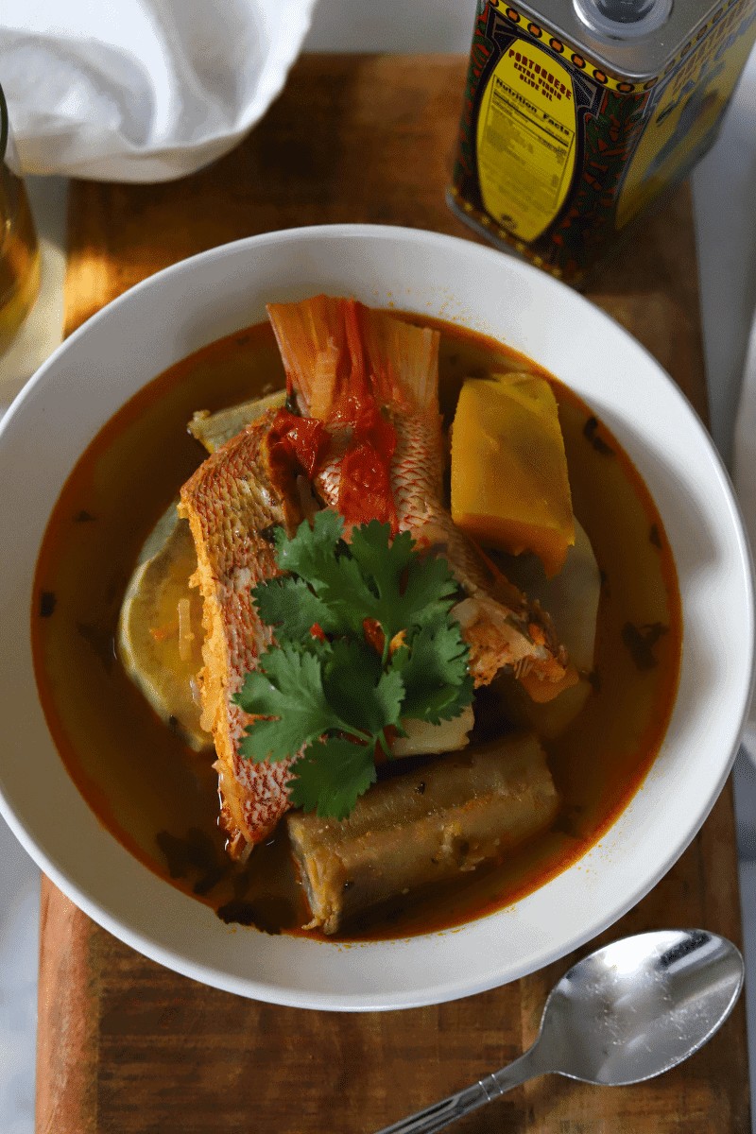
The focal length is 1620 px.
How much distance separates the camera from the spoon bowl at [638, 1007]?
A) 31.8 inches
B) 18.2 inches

B)

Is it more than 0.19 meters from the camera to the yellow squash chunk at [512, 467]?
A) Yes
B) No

A)

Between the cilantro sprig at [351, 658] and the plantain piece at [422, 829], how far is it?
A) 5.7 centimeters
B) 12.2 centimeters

A)

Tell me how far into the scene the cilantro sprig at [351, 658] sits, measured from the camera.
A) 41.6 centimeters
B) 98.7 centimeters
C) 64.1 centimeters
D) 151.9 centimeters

A)

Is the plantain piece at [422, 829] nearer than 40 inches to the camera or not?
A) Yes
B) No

A)

